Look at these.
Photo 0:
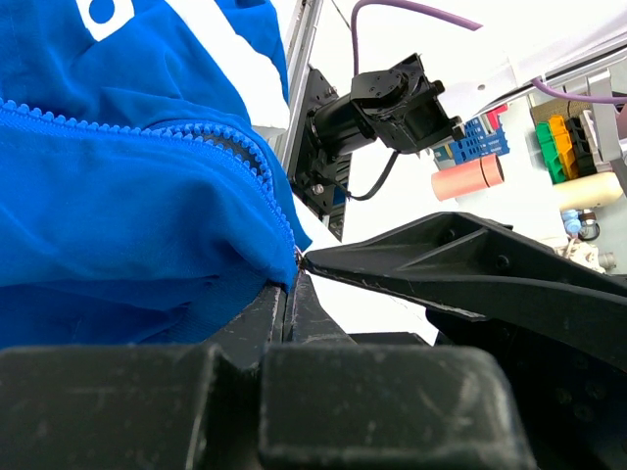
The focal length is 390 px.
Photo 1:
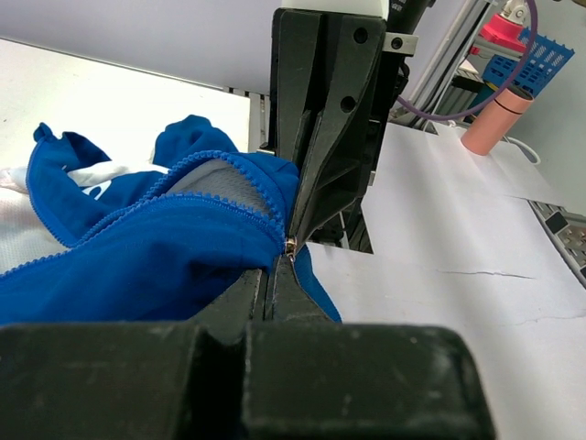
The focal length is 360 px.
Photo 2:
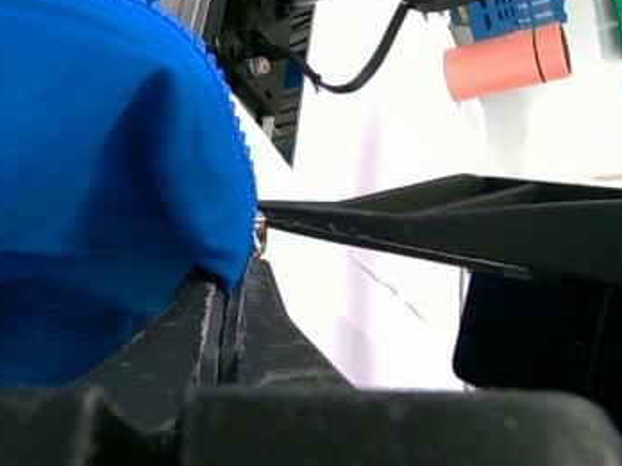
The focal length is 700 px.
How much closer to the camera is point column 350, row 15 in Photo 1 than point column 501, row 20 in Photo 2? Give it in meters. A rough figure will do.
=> 2.29 metres
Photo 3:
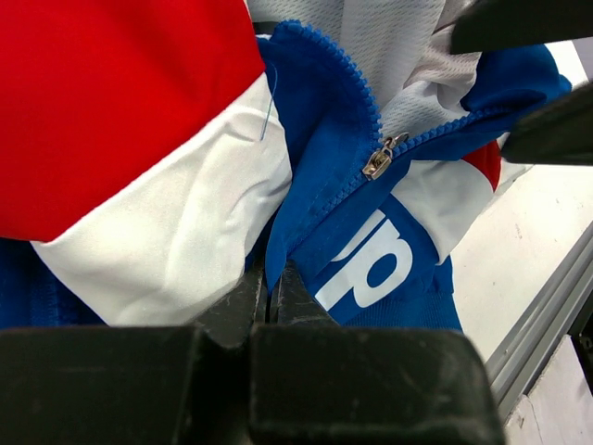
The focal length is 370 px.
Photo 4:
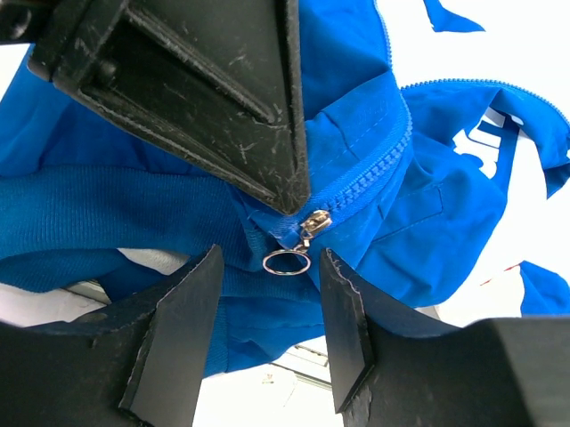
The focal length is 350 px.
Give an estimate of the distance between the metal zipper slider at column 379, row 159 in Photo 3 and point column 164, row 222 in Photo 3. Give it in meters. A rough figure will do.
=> 0.09 metres
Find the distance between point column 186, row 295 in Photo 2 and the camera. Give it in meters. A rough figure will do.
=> 0.12 metres
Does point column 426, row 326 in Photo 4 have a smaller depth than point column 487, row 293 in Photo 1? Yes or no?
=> yes
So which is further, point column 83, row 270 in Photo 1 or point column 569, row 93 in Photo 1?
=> point column 569, row 93 in Photo 1
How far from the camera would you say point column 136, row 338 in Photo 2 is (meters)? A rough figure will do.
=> 0.10 metres
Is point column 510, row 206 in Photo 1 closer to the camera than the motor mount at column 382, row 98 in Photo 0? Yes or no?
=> no
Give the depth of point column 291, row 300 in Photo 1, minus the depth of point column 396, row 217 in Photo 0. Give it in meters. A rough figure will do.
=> -0.53 metres
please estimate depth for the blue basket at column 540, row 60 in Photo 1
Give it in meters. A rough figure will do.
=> 1.96 metres
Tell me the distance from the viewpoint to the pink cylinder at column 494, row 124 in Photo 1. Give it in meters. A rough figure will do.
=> 0.70 metres
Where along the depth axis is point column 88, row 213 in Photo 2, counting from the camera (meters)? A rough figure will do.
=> 0.12 metres
